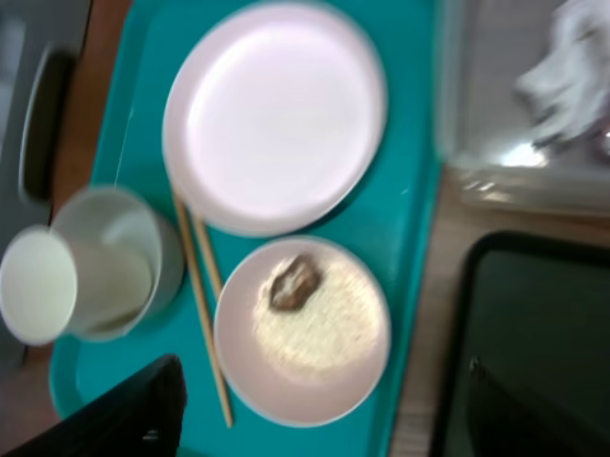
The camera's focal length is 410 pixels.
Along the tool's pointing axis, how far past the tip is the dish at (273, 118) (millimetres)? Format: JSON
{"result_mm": 268}
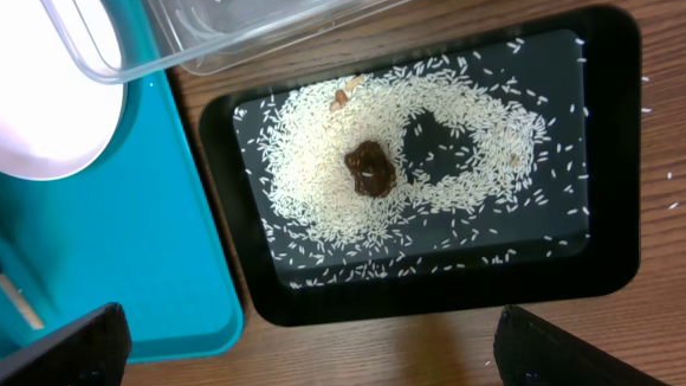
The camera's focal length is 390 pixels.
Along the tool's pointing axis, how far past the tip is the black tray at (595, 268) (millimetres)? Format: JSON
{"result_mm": 161}
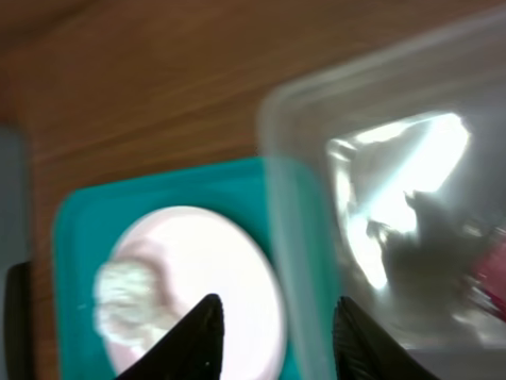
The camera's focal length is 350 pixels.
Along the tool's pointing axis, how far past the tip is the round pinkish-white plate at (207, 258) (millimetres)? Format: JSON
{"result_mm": 179}
